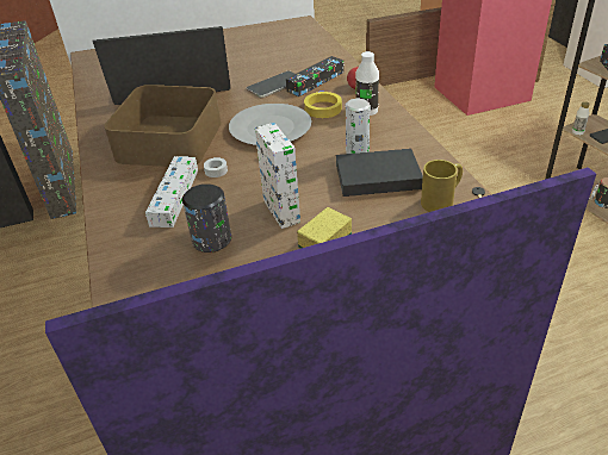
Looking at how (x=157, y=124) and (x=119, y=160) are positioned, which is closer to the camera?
(x=119, y=160)

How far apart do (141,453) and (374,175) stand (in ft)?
2.163

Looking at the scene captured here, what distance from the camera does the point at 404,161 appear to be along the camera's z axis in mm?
1234

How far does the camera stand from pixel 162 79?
1.516 meters

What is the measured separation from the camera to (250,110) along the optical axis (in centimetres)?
147.1

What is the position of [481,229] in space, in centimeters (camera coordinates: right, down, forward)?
(27.1, 0.2, 86.7)

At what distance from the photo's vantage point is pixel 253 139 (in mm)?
1366

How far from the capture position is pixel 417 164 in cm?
122.1

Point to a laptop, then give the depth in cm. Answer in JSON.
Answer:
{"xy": [163, 61], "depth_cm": 147.5}

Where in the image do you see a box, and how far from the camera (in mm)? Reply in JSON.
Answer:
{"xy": [278, 174], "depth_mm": 1050}

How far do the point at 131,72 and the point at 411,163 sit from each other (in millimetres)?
757

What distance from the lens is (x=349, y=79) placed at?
1528 millimetres

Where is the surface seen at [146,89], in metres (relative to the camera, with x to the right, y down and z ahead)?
(-0.387, -0.341, 1.444)

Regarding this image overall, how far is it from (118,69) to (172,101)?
158 mm

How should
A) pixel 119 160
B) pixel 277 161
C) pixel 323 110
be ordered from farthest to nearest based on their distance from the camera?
pixel 323 110 > pixel 119 160 > pixel 277 161

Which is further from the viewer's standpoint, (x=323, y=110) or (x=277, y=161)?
(x=323, y=110)

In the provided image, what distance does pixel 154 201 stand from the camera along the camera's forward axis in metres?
1.161

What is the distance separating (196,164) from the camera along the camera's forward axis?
1.283 meters

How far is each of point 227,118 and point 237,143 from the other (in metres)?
0.126

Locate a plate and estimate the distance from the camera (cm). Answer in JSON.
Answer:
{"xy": [268, 113], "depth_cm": 146.7}
